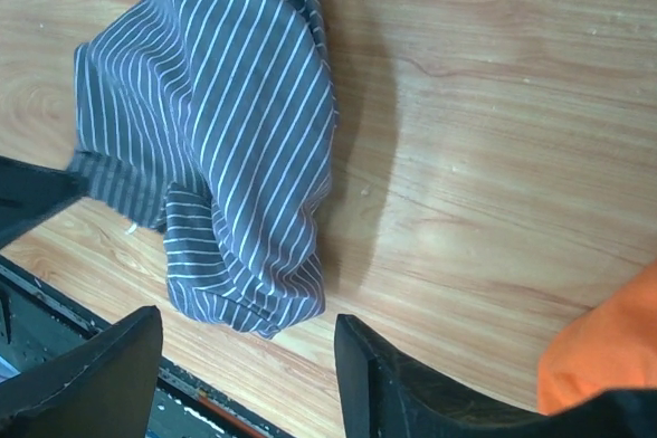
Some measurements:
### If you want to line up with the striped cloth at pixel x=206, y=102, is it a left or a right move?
left

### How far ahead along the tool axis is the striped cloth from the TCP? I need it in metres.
0.109 m

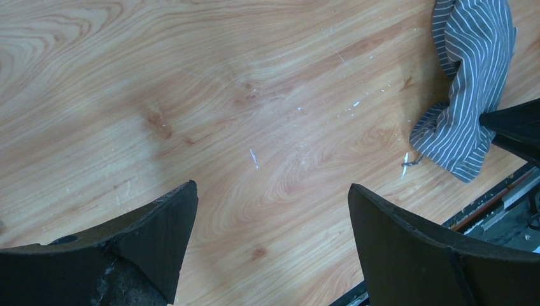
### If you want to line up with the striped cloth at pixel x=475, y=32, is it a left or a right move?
right

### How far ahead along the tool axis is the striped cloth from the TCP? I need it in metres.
0.199 m

